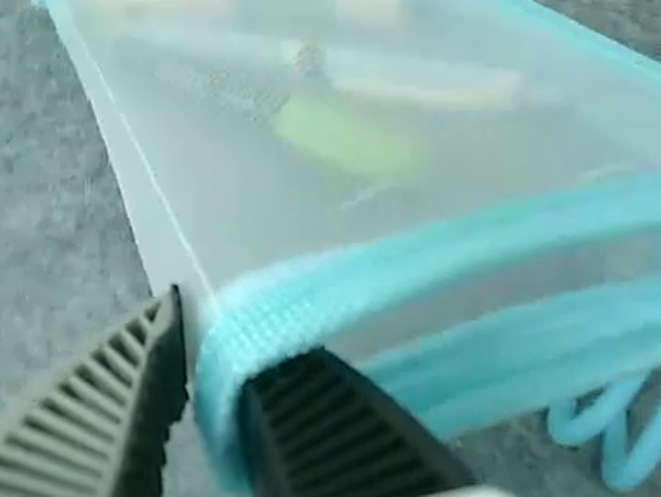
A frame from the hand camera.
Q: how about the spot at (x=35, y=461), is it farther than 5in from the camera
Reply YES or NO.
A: NO
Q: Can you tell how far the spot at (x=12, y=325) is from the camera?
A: 25.2cm
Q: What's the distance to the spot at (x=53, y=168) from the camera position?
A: 28.3cm
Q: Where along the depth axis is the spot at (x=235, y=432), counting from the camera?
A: 11.2cm
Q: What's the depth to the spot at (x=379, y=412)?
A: 10.1cm
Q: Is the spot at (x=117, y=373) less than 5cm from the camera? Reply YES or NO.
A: NO
